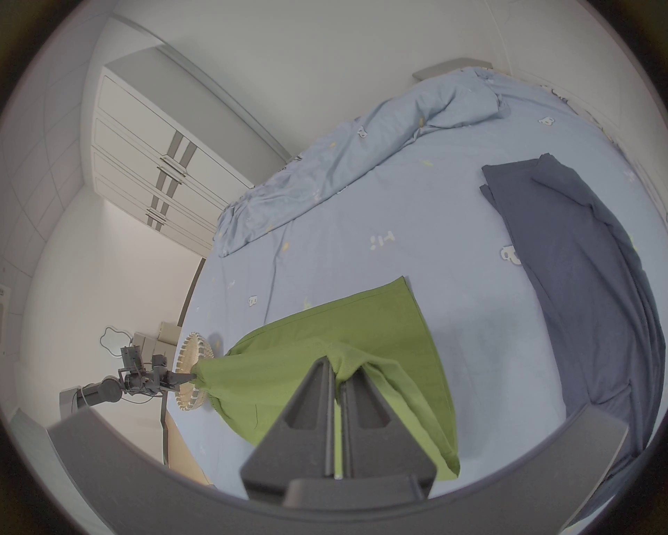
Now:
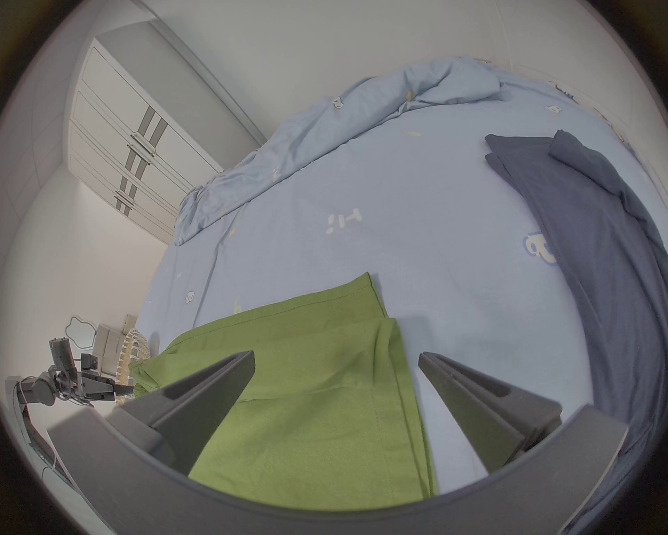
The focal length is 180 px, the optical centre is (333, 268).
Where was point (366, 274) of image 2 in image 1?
[402, 277]
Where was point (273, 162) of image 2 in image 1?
[313, 186]
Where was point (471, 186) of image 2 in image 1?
[469, 212]
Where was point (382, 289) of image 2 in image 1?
[411, 285]
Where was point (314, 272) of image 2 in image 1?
[366, 277]
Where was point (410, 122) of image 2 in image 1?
[424, 149]
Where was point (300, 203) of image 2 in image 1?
[345, 224]
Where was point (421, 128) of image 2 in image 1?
[433, 156]
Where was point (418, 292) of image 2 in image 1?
[433, 286]
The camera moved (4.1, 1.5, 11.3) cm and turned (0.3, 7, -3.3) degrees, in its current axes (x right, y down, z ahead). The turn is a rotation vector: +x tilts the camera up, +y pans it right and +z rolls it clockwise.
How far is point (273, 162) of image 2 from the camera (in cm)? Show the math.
In image 1: (313, 186)
Lens distortion: too large to triangulate
Depth by eye ≈ 41.1 cm
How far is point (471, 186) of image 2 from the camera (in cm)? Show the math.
In image 1: (469, 212)
Lens distortion: too large to triangulate
Depth by eye ≈ 16.4 cm
